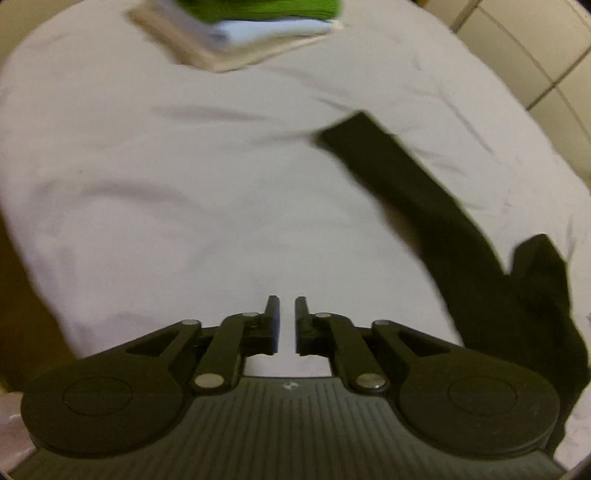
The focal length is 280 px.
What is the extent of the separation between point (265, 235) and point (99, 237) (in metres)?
0.17

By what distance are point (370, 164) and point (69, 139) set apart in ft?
1.24

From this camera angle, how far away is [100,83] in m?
0.25

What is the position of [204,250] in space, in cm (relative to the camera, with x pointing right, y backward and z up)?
(-8.3, -24.5, -0.7)

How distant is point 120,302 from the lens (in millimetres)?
203

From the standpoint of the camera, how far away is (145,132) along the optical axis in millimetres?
261

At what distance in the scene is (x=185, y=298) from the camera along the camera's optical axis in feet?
0.73

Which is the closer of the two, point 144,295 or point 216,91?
point 144,295

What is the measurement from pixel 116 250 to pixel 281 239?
163 mm

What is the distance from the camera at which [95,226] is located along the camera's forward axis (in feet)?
0.71

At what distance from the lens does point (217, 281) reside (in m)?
0.24

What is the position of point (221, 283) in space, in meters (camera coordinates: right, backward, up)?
(-0.065, -0.238, -0.036)

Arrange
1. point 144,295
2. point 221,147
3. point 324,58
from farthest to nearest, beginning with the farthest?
point 324,58 > point 221,147 > point 144,295

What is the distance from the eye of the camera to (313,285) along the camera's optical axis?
0.27 metres

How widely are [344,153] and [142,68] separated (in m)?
0.30

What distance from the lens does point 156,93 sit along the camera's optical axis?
0.28 metres

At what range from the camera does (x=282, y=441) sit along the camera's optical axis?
1.74 inches

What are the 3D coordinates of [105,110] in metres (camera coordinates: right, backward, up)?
(-0.230, -0.248, 0.162)

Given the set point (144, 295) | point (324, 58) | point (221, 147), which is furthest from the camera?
point (324, 58)

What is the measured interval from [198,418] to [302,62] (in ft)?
1.55

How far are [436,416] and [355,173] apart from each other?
1.049 ft

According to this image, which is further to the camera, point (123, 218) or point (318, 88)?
point (318, 88)

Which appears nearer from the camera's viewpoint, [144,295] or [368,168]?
[144,295]
